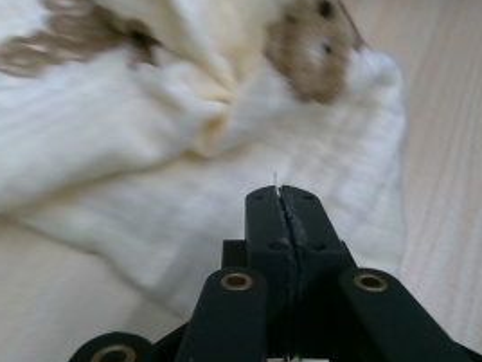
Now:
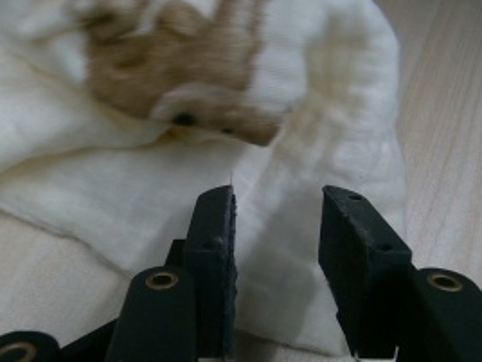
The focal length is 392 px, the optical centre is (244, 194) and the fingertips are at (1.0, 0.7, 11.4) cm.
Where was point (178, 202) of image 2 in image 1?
[193, 226]
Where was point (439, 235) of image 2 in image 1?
[430, 256]
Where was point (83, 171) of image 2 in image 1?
[109, 196]
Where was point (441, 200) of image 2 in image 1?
[431, 224]
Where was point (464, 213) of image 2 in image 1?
[454, 235]
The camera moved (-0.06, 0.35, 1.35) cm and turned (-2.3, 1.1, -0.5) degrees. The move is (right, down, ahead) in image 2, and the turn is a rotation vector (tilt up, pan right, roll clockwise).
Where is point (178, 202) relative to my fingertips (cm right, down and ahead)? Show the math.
Match in image 1: (193, 226)
Lens distortion: small
With the camera's turn undone = (193, 226) rotated by (2.3, -1.1, 0.5) degrees = (185, 210)
Disparity in y = 210 − 202 = 8 px, too small to triangulate
Estimated depth ≈ 10.6 cm
Right of the camera = (x − centre x) × depth / focal length = (178 − 244) × 10.6 / 392 = -1.8 cm
Down from the camera = (y − centre y) × depth / focal length = (202 − 194) × 10.6 / 392 = 0.2 cm
Offset = (right, down, depth) − fingertips = (-1.8, 0.2, 10.6) − (1.0, 0.7, 11.4) = (-2.8, -0.5, -0.8) cm
Is that point where the fingertips would close? maybe
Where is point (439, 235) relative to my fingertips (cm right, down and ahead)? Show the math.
Match in image 1: (430, 256)
Lens distortion: small
With the camera's turn undone = (430, 256) rotated by (2.3, -1.1, 0.5) degrees = (419, 241)
Disparity in x = 419 − 439 = -20 px
Pixels from centre = 419 − 244 = 175 px
Depth = (focal length × move right − pixels from centre × move ahead) / disparity = (392 × (-0.06) − 175 × 1.35) / (-20) = (-23.52 − 236.25) / (-20) = -259.77 / (-20) = 13.0 cm
Right of the camera = (x − centre x) × depth / focal length = (439 − 244) × 13.0 / 392 = 6.5 cm
Down from the camera = (y − centre y) × depth / focal length = (235 − 194) × 13.0 / 392 = 1.4 cm
Offset = (right, down, depth) − fingertips = (6.5, 1.4, 13.0) − (1.0, 0.7, 11.4) = (5.5, 0.7, 1.6) cm
Is that point where the fingertips would close? no
